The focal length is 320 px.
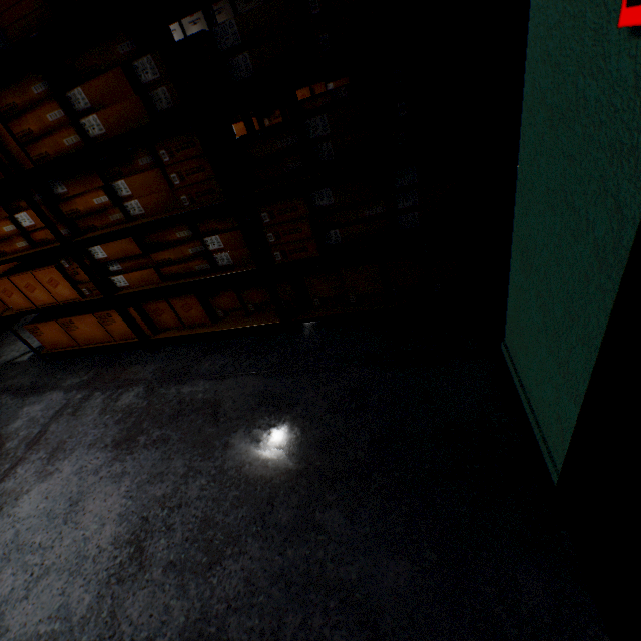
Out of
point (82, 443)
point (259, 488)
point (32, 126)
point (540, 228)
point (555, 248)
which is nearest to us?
point (555, 248)

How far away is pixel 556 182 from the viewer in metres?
0.85

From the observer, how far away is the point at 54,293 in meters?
2.39

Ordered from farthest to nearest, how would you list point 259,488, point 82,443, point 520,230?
point 82,443 → point 259,488 → point 520,230

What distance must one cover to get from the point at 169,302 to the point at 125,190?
80cm

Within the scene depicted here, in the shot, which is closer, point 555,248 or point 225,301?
point 555,248

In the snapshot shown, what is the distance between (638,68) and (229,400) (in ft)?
6.39

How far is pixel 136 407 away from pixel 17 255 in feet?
4.45

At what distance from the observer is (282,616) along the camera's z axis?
1051mm

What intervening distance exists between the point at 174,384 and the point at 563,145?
2.27 meters

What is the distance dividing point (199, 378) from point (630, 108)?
7.26ft

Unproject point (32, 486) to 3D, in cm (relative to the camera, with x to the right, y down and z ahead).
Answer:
(-163, 94, 181)

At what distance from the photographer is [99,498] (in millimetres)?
1618

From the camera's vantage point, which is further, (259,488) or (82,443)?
(82,443)

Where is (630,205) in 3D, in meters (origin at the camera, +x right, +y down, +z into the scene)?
(0.57, -0.21, 0.58)

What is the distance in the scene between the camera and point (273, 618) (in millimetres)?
1054

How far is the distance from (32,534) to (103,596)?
0.64m

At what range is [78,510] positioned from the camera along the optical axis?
5.24 feet

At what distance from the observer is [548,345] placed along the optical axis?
3.44 ft

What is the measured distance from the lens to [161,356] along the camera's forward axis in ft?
8.17

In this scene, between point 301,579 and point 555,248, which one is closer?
point 555,248

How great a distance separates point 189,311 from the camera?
2.38 m

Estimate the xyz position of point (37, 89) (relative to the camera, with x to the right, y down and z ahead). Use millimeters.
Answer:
(-1377, -1123, 1560)
